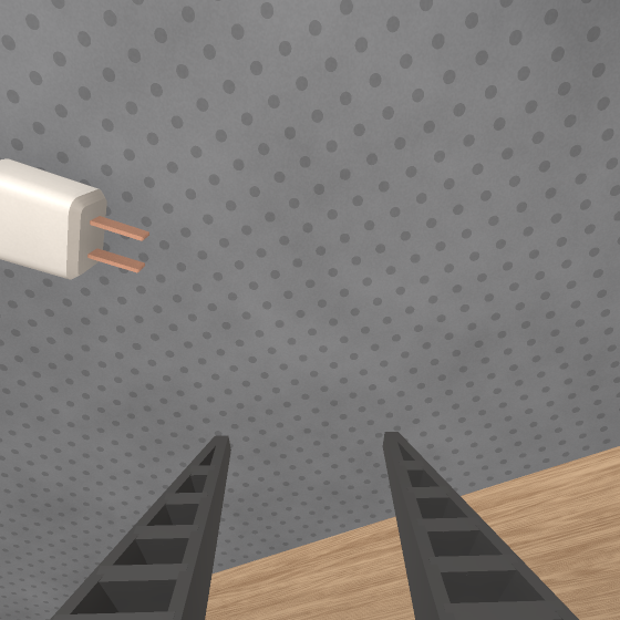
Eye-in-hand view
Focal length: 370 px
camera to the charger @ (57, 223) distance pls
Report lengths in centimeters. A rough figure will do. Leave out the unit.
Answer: 12
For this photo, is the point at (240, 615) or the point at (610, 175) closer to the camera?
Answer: point at (610, 175)
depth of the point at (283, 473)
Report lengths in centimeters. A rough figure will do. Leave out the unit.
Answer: 21
